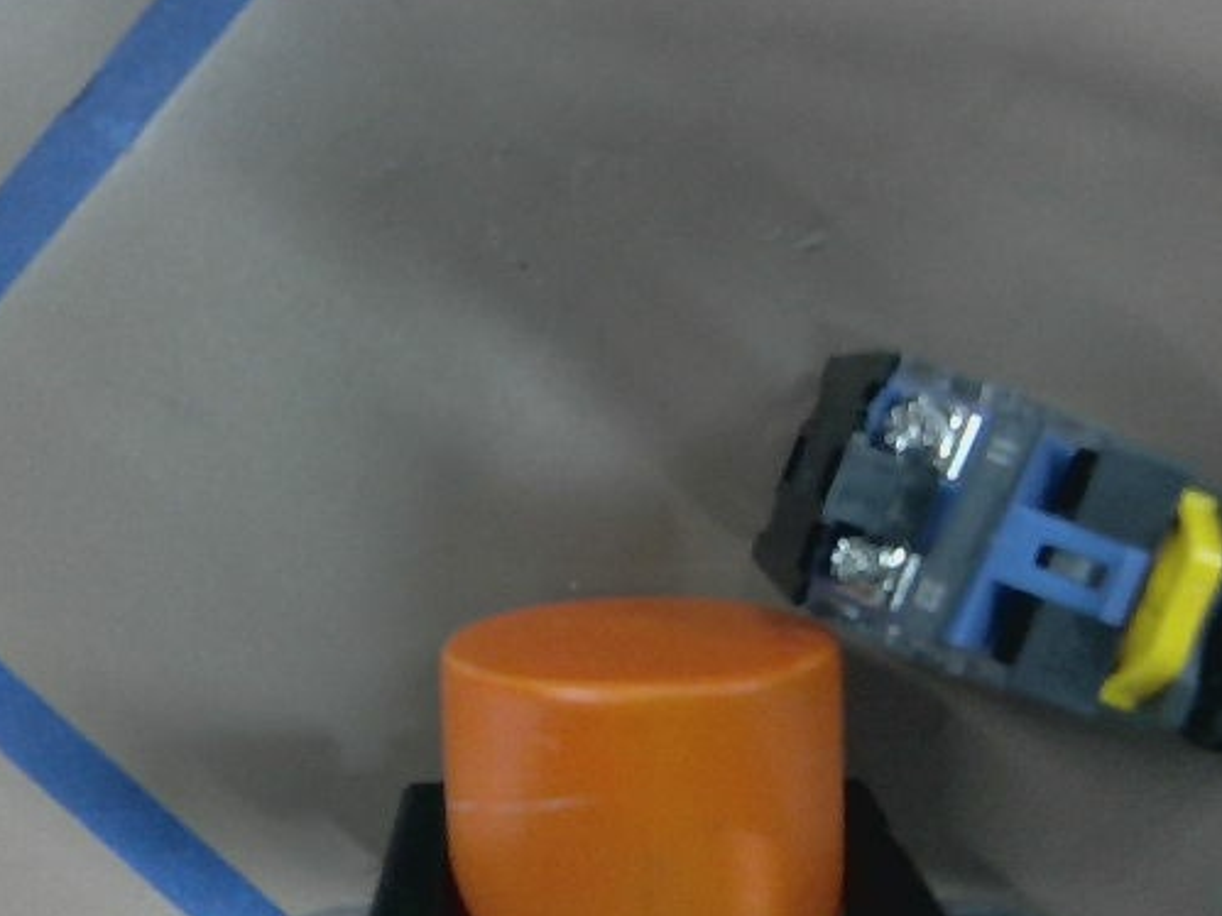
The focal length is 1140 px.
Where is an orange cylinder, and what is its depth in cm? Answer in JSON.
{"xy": [642, 748], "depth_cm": 11.4}
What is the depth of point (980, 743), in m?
0.156
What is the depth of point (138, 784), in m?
0.161
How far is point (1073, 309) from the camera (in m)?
0.153
